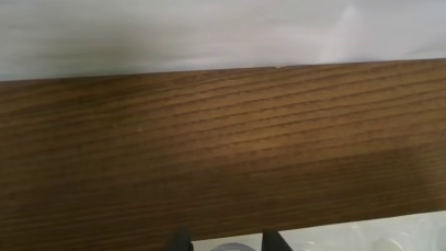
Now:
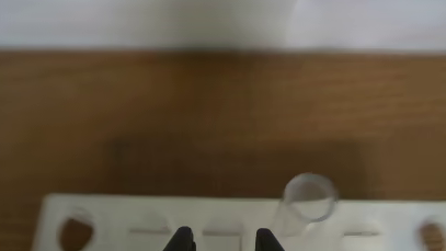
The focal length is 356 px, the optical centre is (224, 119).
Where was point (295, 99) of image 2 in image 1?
[340, 113]
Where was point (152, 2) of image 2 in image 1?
[196, 20]
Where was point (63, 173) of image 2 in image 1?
[107, 222]
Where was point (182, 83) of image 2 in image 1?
[222, 107]
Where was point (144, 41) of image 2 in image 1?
[174, 65]
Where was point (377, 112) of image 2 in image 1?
[420, 119]
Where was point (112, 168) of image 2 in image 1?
[165, 208]
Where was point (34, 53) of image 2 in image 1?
[46, 87]
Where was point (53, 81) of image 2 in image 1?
[75, 117]
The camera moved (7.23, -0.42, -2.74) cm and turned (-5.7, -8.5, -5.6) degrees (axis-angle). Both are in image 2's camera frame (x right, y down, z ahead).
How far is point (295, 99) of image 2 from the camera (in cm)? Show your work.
Match in image 1: (340, 113)
Lens distortion: small
Without the rotation = (340, 113) rotated by (5.7, 8.5, 5.6) degrees = (404, 91)
Shift in x = 404 − 295 = 109 px
Pixels from centre = 404 − 224 = 180 px
Depth = (focal length × move right − pixels from centre × move ahead) / shift = (356 × 7.23 − 180 × (-2.74)) / 109 = (2573.88 − (-493.2)) / 109 = 3067.08 / 109 = 28.1 cm
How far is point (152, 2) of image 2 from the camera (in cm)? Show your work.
Match in image 1: (196, 20)
Lens distortion: small
Without the rotation = (196, 20) rotated by (5.7, 8.5, 5.6) degrees = (261, -19)
Shift in x = 261 − 152 = 109 px
Pixels from centre = 261 − 224 = 37 px
Depth = (focal length × move right − pixels from centre × move ahead) / shift = (356 × 7.23 − 37 × (-2.74)) / 109 = (2573.88 − (-101.38)) / 109 = 2675.26 / 109 = 24.5 cm
